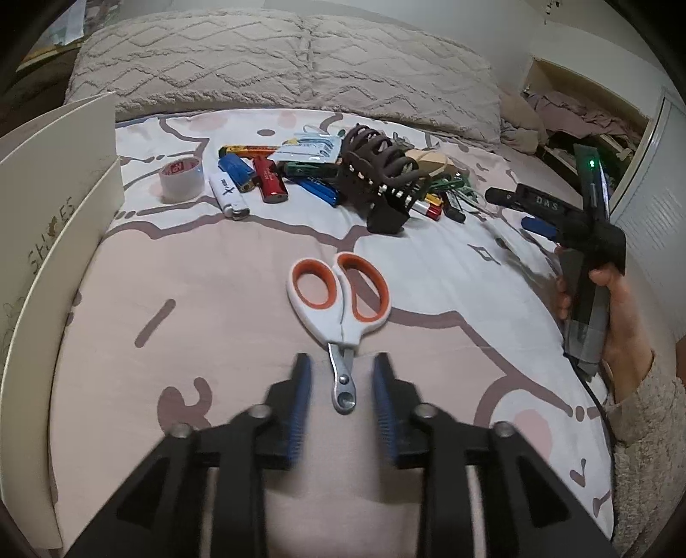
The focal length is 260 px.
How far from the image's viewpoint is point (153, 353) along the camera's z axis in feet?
0.356

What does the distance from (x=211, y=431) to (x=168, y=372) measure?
5.5 centimetres

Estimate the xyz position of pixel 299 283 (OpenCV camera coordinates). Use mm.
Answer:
(-24, -7, 156)

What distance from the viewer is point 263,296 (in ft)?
0.478

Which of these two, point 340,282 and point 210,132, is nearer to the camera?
point 340,282

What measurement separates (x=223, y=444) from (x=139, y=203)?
9.36 inches

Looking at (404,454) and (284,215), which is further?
(284,215)

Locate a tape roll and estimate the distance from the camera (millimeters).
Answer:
(180, 178), 181 millimeters

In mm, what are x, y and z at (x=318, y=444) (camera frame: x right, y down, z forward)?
(-9, 65, 102)

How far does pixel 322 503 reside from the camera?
8.4 centimetres

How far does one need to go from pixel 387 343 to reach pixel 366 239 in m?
0.087

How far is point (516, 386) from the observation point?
13.4 centimetres

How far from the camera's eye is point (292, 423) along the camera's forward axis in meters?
0.077

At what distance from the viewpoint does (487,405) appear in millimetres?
123

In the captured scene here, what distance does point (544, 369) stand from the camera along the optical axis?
14.8 centimetres

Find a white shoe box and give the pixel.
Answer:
[56, 214]

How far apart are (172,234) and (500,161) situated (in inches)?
23.41

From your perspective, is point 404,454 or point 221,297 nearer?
point 404,454

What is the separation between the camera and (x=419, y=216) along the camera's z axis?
237mm
